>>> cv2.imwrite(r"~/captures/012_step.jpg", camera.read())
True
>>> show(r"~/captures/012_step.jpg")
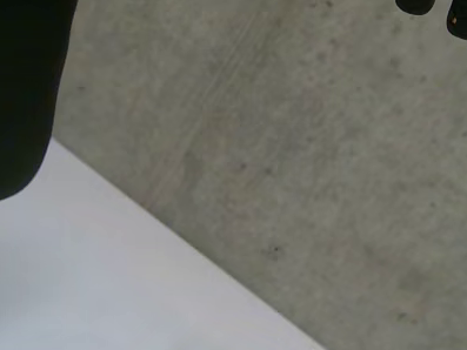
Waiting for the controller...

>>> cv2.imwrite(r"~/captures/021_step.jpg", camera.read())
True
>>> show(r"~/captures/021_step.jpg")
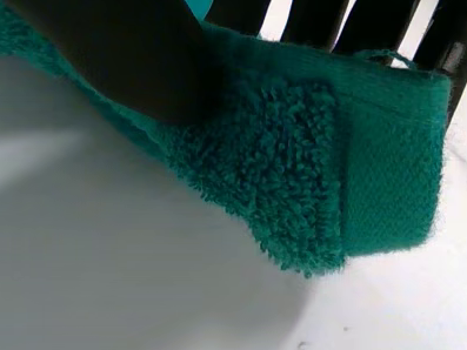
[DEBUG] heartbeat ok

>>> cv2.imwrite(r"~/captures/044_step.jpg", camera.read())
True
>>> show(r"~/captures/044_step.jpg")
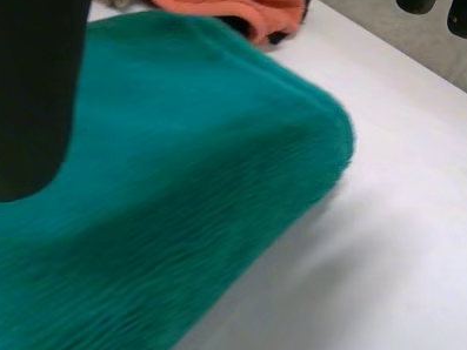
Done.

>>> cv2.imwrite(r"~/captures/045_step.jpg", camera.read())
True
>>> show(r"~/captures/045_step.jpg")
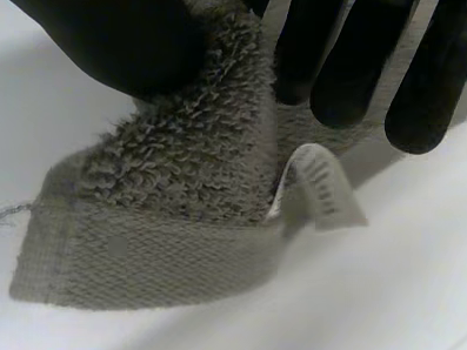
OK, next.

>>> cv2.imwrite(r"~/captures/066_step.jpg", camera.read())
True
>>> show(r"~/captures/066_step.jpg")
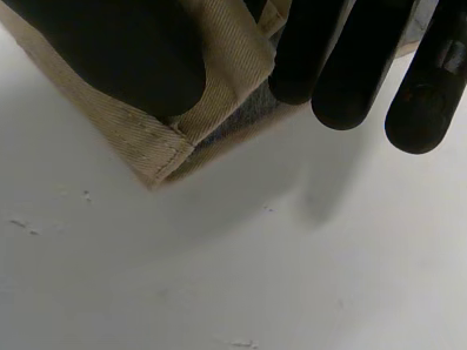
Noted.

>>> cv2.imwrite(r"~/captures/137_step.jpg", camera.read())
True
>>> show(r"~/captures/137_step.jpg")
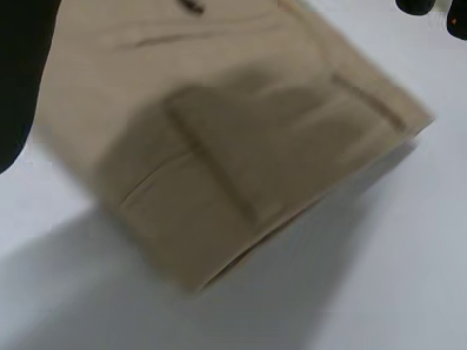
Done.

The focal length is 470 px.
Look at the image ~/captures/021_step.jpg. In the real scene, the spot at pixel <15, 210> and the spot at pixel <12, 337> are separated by 38 millimeters, point to point.
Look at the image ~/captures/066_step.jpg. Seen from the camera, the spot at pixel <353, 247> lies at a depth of 150 millimeters.
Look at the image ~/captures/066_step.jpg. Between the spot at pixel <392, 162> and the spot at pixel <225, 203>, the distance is 70 millimeters.
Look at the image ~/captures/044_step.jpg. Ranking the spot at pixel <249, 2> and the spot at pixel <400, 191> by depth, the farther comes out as the spot at pixel <249, 2>.
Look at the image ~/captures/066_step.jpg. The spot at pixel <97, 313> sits 117 millimeters from the camera.
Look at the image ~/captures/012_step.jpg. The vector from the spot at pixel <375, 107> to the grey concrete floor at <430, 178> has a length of 126 millimeters.
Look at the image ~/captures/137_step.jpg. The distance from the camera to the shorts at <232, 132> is 228 millimeters.
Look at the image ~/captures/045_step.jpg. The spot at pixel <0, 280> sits 179 millimeters from the camera.
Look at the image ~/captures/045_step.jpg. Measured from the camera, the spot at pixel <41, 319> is 182 millimeters away.
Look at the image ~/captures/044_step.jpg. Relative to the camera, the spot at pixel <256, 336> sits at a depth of 198 millimeters.
